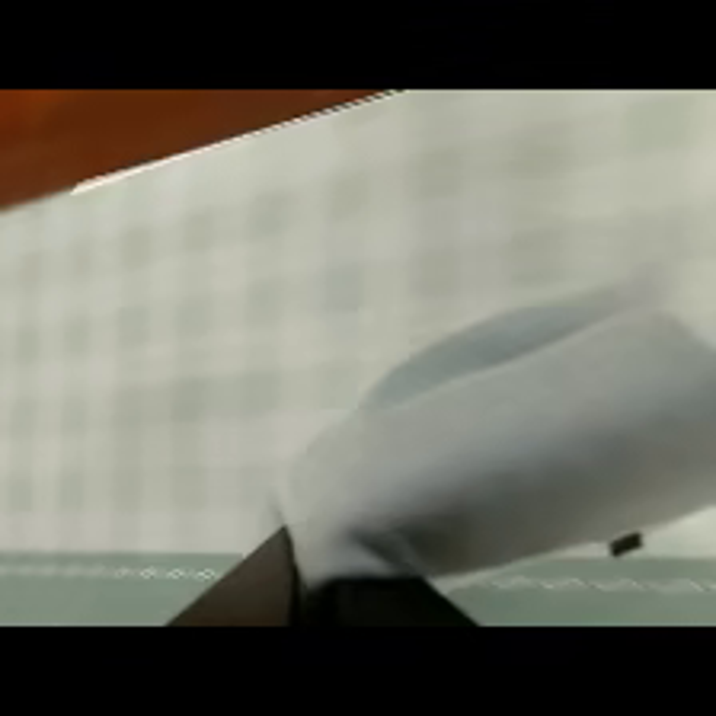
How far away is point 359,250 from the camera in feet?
2.005

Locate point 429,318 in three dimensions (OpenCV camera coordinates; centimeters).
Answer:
(9.4, -6.3, 57.7)

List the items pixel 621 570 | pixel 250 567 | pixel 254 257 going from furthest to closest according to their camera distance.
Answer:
pixel 254 257 → pixel 621 570 → pixel 250 567

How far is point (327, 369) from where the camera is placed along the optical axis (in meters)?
0.621

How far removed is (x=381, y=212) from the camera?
60.2 cm

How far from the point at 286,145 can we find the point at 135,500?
0.363 metres

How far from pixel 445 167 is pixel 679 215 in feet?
0.570

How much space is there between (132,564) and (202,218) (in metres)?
0.340

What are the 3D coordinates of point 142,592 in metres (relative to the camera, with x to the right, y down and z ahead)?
(-0.162, 0.187, 0.703)

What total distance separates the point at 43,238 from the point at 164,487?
0.324 meters

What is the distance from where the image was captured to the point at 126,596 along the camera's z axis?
2.339ft

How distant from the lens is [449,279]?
57.0cm

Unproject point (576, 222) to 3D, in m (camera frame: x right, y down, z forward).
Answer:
(0.190, -0.126, 0.524)

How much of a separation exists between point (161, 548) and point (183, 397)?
14.4 centimetres

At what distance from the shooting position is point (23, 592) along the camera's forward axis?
0.787m

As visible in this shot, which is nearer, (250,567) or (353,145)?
(250,567)

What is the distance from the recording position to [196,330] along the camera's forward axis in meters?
0.692

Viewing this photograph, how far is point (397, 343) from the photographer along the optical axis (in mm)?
590

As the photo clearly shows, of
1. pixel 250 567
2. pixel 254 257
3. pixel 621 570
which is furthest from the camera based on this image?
pixel 254 257

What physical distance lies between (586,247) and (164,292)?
0.390 m

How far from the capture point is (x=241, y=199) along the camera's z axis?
0.676m

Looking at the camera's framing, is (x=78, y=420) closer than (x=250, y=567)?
No

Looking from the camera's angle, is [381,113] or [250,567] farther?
[381,113]
